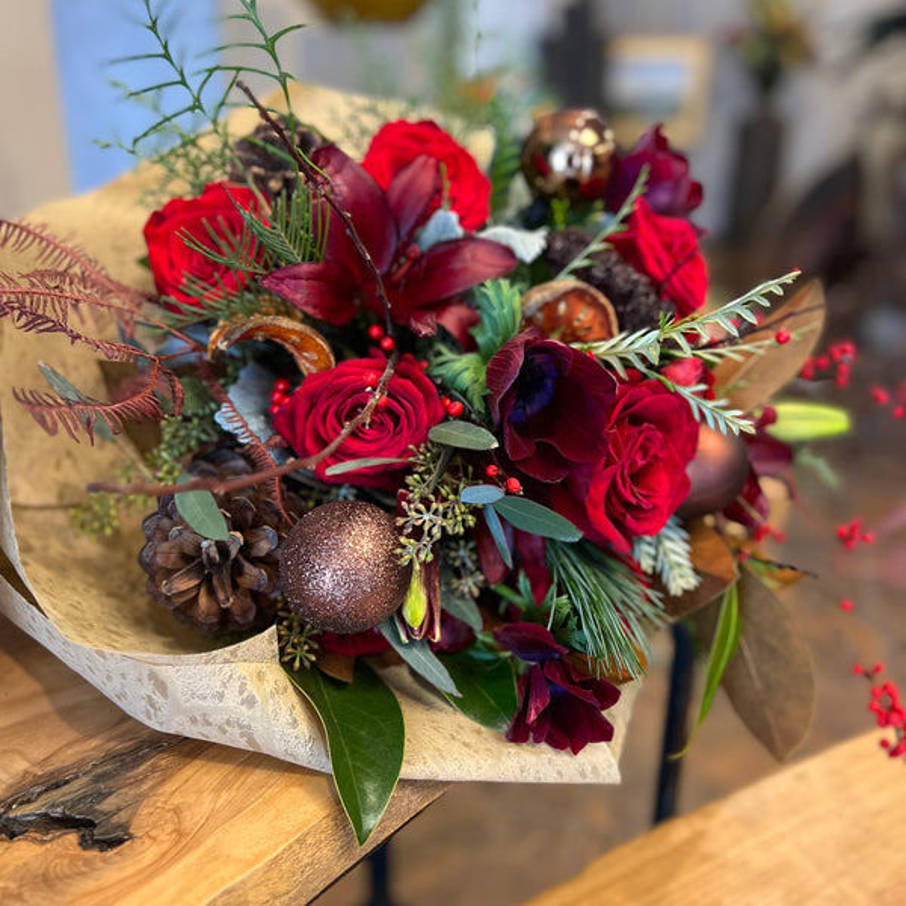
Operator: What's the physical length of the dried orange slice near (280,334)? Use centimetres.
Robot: 5.7 cm.
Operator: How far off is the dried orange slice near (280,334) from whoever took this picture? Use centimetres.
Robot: 61.1 cm.
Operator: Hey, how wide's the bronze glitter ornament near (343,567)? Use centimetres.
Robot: 5.8 cm.
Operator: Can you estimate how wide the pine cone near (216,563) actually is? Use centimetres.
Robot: 6.3 cm.
